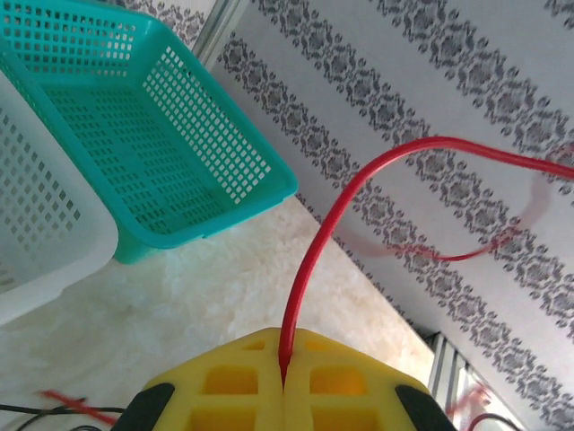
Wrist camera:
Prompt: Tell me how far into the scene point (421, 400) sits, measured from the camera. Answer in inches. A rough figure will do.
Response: approx. 2 inches

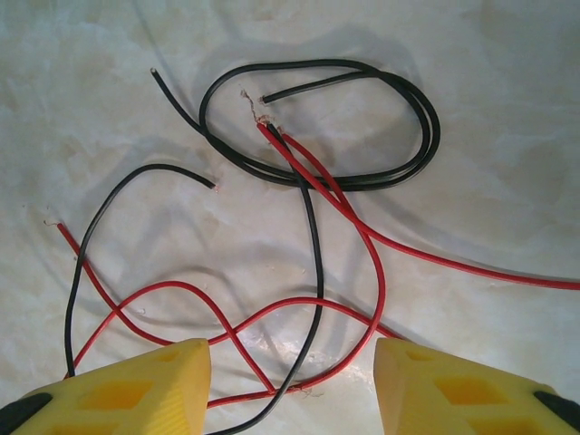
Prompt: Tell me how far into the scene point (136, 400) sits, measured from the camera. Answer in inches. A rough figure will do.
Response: approx. 3 inches

